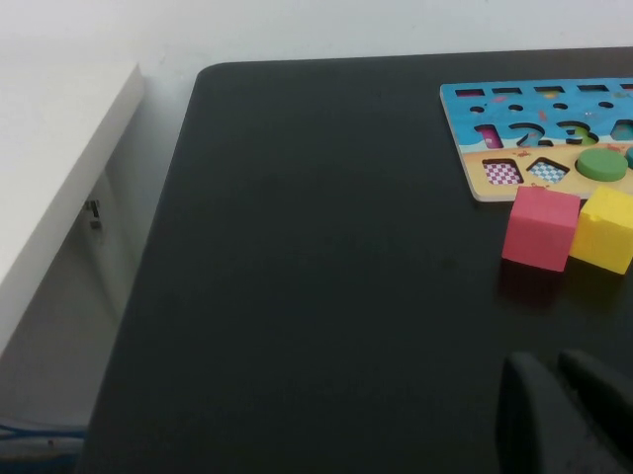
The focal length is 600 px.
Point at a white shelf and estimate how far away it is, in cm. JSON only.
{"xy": [50, 168], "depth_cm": 47.8}
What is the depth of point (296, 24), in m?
0.641
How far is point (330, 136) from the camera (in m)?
0.535
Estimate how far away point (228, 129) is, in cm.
54.7
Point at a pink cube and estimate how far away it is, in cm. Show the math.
Pixel: (539, 227)
Edge pixels: (532, 265), (551, 191)
Size in pixels = sqrt((551 - 532)^2 + (265 - 191)^2) = 76 px
Actual size ≈ 5.1 cm
Distance from the camera = focal length * actual size / size in pixels = 600 * 5.1 / 76 = 40.3 cm
